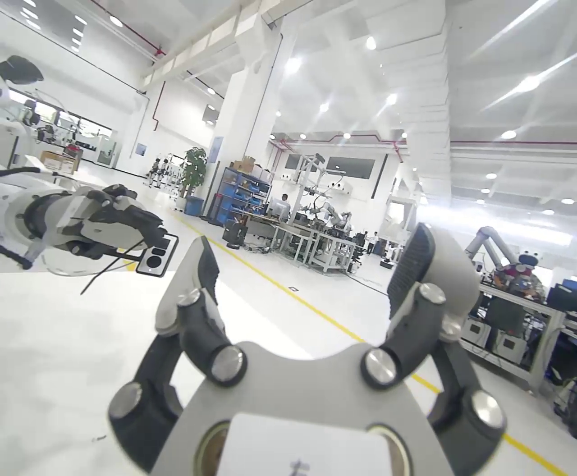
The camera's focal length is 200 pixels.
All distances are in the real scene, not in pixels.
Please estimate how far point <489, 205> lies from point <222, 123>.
Roughly 797 cm in a straight line.

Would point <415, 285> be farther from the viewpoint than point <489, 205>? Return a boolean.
False

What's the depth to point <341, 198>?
Somewhere near 702 cm.

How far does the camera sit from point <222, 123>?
490 cm from the camera.

